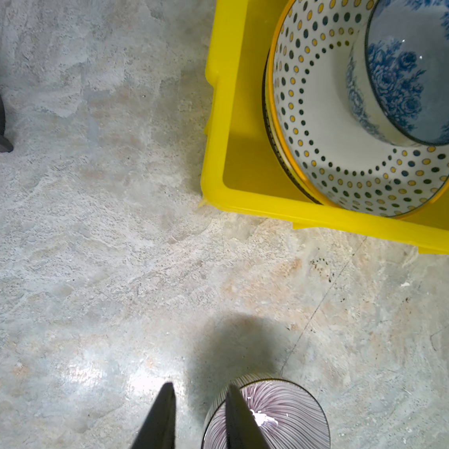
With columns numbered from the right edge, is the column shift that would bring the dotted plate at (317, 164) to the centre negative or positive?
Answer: positive
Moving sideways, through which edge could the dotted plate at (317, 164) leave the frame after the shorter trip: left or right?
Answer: right
